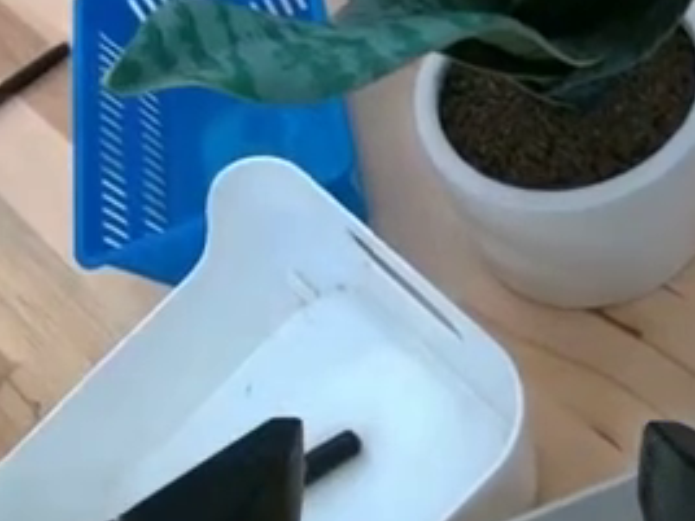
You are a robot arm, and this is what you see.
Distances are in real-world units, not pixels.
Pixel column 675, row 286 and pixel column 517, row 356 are 2.4 inches apart.
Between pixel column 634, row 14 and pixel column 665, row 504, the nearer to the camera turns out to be pixel column 665, row 504.
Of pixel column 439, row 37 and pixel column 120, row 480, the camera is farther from pixel column 120, row 480.
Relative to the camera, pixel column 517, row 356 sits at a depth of 11.9 inches.
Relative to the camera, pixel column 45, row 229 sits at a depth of 16.6 inches.
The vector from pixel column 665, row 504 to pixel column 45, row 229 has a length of 14.9 inches.
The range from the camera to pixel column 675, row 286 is 11.5 inches.
